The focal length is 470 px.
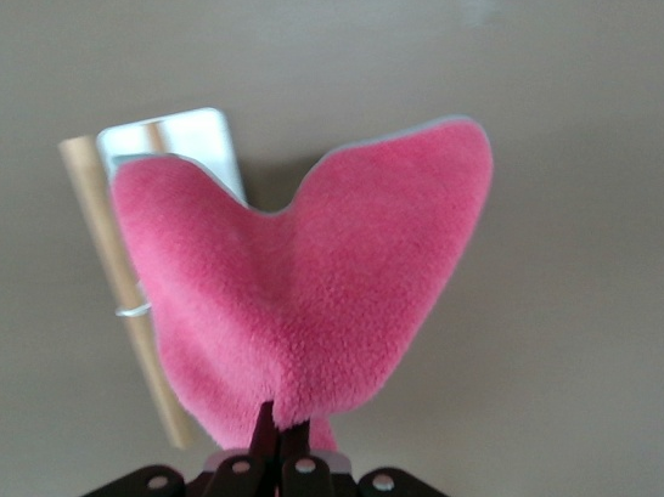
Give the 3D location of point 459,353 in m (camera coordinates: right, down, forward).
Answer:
(0.133, 0.110, 0.498)

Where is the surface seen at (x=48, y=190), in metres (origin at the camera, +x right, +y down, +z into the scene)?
(-0.257, -0.053, 0.414)

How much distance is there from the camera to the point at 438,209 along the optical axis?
0.20m

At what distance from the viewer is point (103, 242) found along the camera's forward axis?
11.82 inches

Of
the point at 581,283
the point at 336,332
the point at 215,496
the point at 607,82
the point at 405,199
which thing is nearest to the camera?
the point at 215,496

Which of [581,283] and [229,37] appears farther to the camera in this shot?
[581,283]

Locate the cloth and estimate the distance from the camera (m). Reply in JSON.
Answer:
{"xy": [310, 283], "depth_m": 0.165}

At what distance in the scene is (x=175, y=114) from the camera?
39.8 centimetres

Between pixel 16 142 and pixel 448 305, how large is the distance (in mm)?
427

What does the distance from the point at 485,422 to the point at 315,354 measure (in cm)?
45.1

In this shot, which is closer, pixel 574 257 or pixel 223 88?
pixel 223 88

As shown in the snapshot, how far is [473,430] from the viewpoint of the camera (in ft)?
1.75

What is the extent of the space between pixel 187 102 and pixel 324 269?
0.949 feet

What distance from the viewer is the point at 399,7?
1.259ft

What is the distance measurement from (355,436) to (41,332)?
0.35 meters

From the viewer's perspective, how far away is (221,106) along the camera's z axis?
1.314 ft

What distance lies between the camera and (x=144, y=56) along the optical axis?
0.38 meters

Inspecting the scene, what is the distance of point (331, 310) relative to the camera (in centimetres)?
15.8
